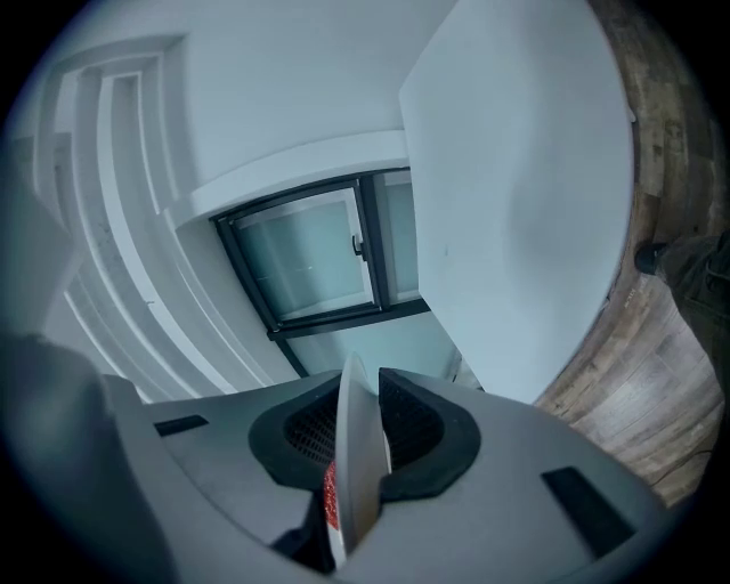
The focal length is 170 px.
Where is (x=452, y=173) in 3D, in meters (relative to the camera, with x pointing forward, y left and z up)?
(0.319, -0.186, 0.253)

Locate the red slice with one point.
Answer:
(330,500)

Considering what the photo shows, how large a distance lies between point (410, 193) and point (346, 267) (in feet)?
1.891

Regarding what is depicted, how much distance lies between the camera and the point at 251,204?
73.5 cm

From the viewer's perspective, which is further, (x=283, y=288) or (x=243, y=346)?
(x=283, y=288)

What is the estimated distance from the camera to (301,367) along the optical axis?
4.839 ft

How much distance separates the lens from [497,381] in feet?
0.960

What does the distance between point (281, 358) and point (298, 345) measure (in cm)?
18.0

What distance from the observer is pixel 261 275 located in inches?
39.16

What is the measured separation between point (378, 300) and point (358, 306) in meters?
0.150

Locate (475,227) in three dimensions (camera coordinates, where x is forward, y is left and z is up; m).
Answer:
(0.301, -0.212, 0.120)

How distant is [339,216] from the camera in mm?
898

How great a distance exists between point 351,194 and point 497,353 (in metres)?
0.911

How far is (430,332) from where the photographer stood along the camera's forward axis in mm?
1477

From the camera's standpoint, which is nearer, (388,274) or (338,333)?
(388,274)

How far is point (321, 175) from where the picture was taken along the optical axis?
0.588 metres

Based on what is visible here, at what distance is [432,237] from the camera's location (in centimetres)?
50.8
